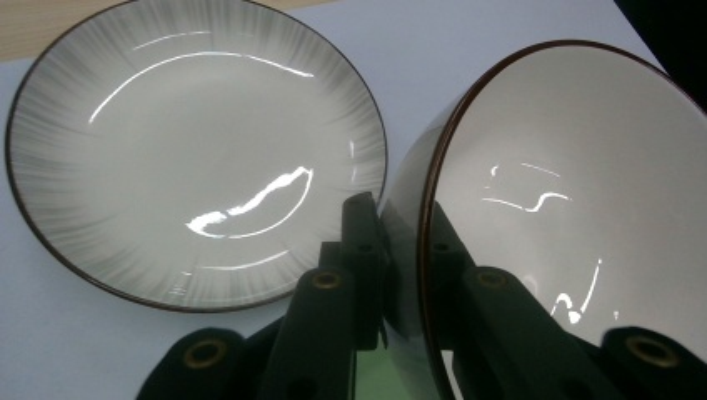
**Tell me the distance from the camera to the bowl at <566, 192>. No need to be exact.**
roughly 12cm

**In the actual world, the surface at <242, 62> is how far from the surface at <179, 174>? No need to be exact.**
roughly 8cm

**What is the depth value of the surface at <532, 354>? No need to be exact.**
roughly 5cm

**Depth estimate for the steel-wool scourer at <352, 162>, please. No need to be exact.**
I can't spot any steel-wool scourer.

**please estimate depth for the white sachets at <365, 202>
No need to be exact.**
The camera can't see the white sachets from here.

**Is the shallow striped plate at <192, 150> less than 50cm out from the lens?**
yes

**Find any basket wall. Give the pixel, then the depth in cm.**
I can't see the basket wall here.

